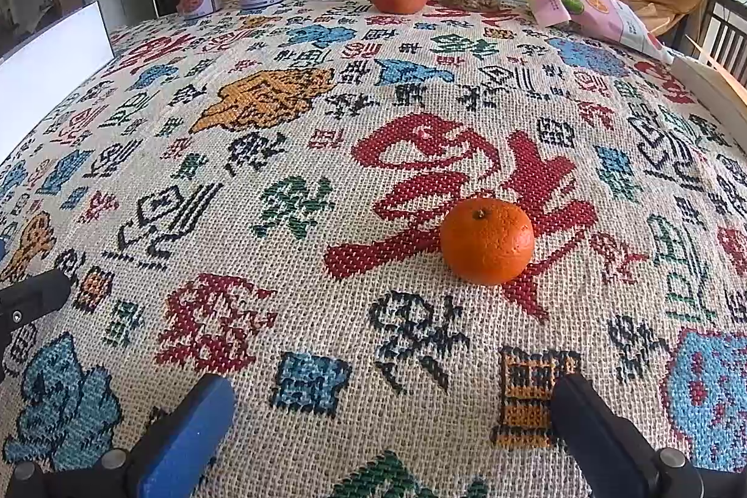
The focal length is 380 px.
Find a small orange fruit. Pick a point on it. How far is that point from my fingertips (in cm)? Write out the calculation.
Where the fingertips would meet: pixel (392, 372), depth ≈ 12.9 cm
Small orange fruit: pixel (484, 236), depth ≈ 12.1 cm
Ahead = object depth - fingertip depth = 12.1 - 12.9 = -0.8 cm
Right of the fingertips ≈ 3.0 cm
Down from the fingertips ≈ -4.7 cm
Total distance = √(ahead² + right² + down²) = √((-0.8)² + 3.0² + (-4.7)²) = 5.6 cm
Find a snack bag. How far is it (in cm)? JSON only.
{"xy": [555, 2], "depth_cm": 31.5}
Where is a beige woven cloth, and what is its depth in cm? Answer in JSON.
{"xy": [240, 198], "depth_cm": 16.6}
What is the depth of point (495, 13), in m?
0.378
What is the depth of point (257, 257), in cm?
14.5
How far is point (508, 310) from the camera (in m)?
0.130
